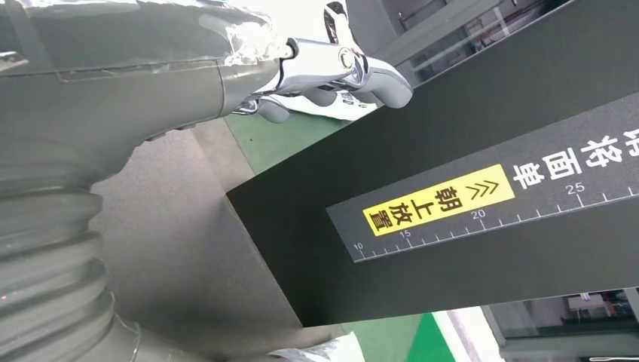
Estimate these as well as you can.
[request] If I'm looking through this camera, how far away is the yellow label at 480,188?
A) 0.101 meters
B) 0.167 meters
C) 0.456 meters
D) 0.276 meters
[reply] B
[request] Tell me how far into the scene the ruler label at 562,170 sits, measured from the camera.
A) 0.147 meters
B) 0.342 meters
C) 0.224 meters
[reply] A
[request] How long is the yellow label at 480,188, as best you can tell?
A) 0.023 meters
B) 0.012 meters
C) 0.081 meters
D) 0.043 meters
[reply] C
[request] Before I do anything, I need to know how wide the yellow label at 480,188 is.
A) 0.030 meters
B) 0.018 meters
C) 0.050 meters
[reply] B
